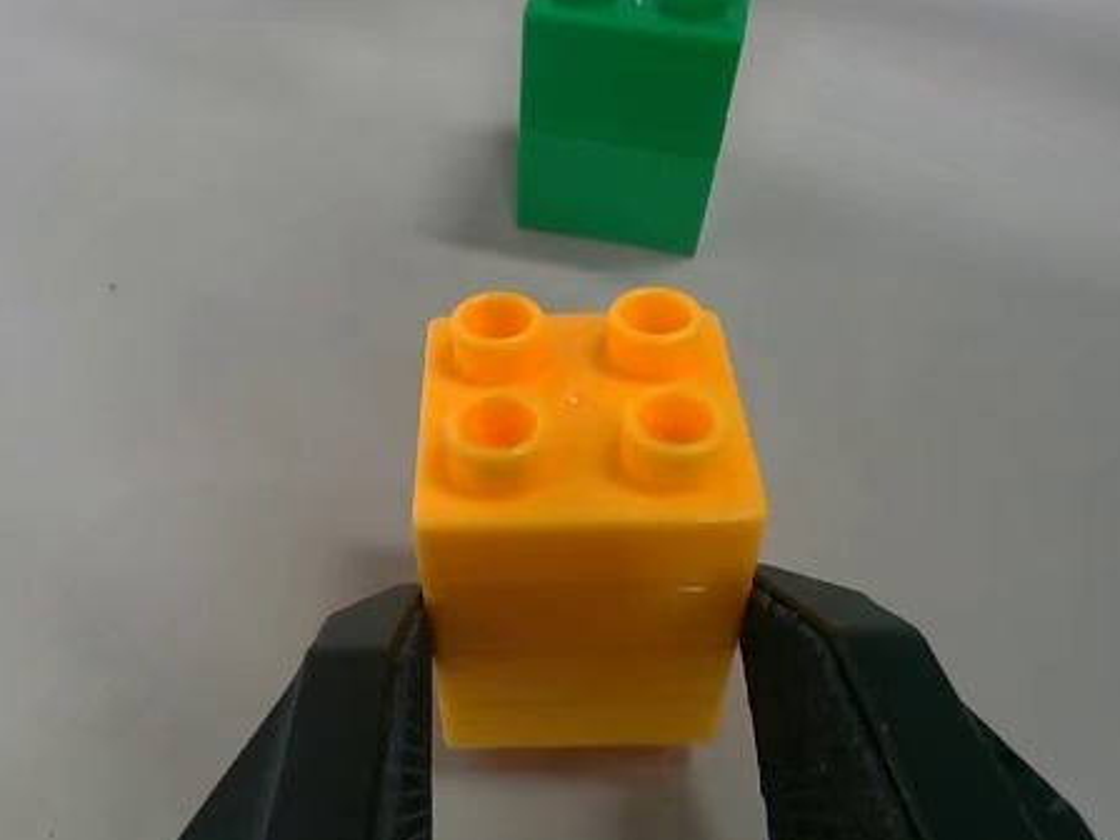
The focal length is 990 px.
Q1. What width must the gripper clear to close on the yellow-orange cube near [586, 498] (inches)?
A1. 1.2 in.

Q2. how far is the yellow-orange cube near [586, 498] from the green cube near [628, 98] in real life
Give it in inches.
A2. 3.3 in.

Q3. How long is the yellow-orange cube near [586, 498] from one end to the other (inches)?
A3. 1.8 in.

